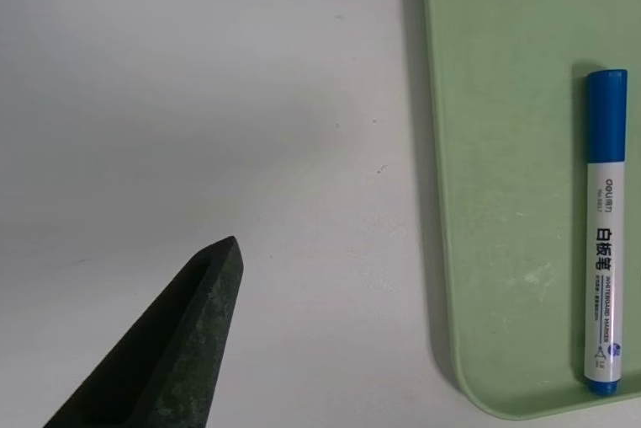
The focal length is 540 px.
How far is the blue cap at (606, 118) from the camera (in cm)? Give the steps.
Actual size ≈ 3.7 cm
Edge pixels: (606, 70), (606, 162)
Size in pixels = 162 − 70 = 92 px
Depth = focal length × actual size ÷ size in pixels = 540 × 3.7 ÷ 92 = 21.7 cm
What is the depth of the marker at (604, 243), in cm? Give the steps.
Actual size ≈ 14.3 cm
Edge pixels: (603, 395), (607, 70)
Size in pixels = √((607 − 603)² + (395 − 70)²) = 325 px
Depth = focal length × actual size ÷ size in pixels = 540 × 14.3 ÷ 325 = 23.8 cm
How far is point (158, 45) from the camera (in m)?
0.202
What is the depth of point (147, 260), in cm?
21.4
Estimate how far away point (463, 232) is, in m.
0.237
